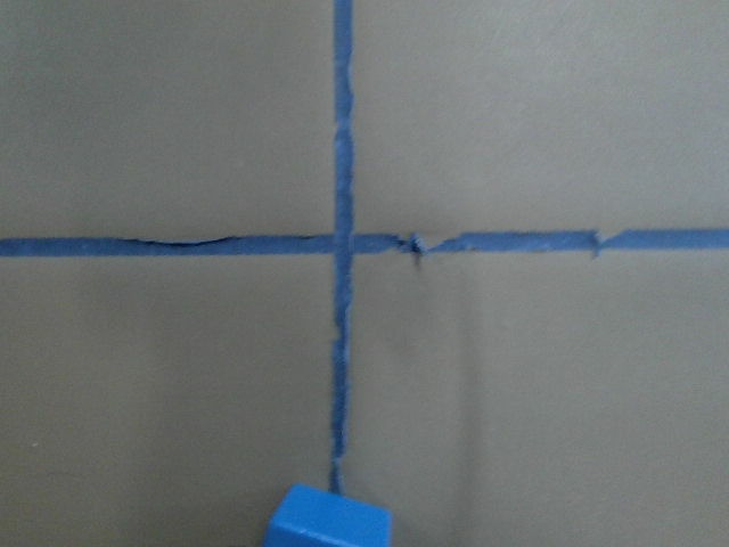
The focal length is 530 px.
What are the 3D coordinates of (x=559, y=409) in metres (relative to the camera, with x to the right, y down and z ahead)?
(0.094, 0.067, 0.256)

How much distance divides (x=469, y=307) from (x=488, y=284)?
15 mm

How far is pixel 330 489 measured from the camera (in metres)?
0.259

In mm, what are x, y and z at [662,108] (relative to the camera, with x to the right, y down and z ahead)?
(149, -82, 265)

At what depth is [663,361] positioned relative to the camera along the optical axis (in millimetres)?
255

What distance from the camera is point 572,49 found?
27.0 cm

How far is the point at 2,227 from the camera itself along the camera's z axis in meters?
0.280

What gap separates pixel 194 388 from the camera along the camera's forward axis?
0.267 meters

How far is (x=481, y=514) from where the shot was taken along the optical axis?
0.832 feet

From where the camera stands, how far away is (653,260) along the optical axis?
0.259 metres

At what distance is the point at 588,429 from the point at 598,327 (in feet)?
0.161

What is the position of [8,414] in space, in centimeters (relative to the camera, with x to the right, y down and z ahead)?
(-18.5, 7.4, 27.1)

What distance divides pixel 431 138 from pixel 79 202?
0.188 m

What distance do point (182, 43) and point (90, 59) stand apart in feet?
0.169

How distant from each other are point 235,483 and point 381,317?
0.360 ft

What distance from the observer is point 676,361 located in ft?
0.835

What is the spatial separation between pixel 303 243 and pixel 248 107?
0.078 m

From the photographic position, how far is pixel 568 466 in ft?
0.831
